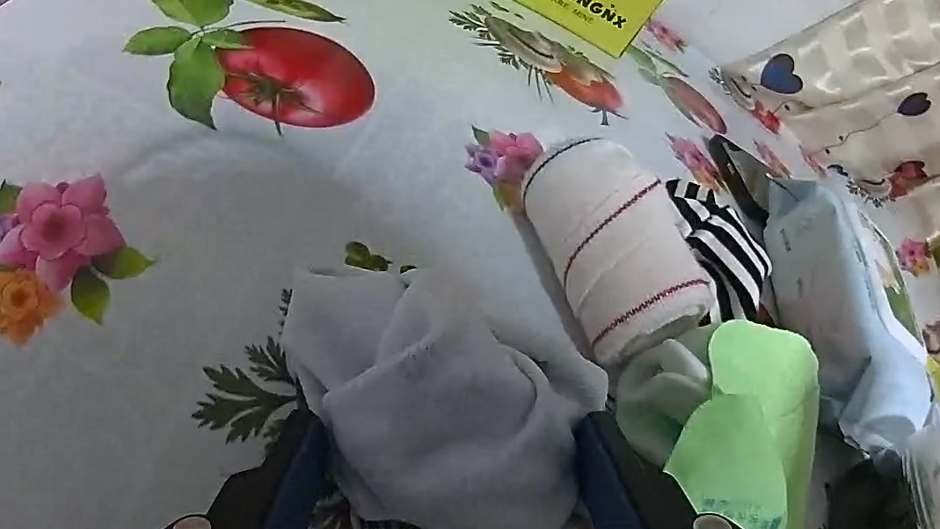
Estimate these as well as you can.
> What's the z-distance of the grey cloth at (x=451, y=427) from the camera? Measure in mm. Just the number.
107
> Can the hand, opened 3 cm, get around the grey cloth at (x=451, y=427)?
No.
